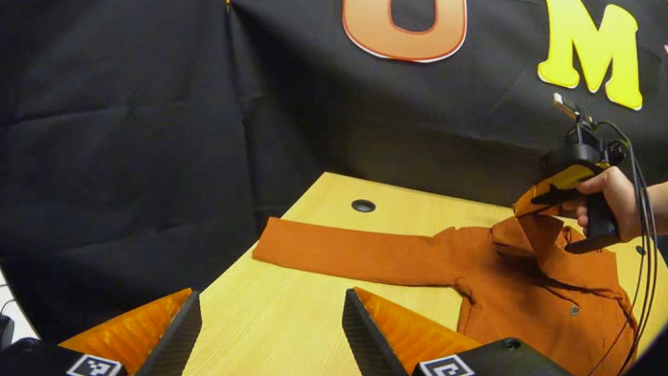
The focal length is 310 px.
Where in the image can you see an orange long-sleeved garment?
(531, 288)

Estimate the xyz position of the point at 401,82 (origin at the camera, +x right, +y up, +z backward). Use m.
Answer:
(0.153, 0.252, -0.615)

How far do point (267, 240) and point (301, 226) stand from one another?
0.079 meters

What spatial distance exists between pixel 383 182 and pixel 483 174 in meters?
0.251

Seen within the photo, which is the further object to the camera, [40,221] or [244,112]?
[244,112]

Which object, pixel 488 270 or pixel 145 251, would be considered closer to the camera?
pixel 488 270

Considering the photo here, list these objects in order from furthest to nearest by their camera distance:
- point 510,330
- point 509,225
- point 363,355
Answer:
point 509,225
point 510,330
point 363,355

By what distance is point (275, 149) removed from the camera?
76.6 centimetres

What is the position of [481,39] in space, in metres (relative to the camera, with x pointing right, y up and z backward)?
(0.334, 0.343, -0.528)

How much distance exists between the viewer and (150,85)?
0.504 m

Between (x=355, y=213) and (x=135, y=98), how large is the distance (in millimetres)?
521

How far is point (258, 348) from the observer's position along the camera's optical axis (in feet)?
0.925

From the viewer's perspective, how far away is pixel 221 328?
0.974 ft

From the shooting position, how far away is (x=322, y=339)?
1.016 feet

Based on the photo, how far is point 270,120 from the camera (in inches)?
28.73

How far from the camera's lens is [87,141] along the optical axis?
0.432 metres

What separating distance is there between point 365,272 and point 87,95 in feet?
1.983

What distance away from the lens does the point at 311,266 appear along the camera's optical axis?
43.7cm
